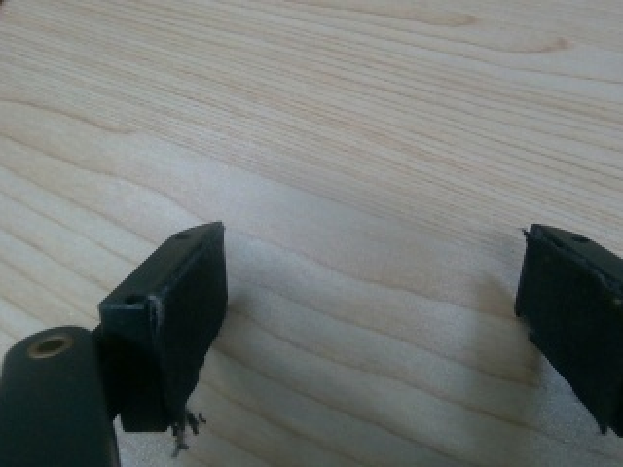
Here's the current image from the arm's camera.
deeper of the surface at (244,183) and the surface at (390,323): The surface at (244,183).
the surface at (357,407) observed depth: 12 cm.
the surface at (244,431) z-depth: 12 cm.
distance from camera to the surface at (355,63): 17 cm.
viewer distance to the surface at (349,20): 18 cm.
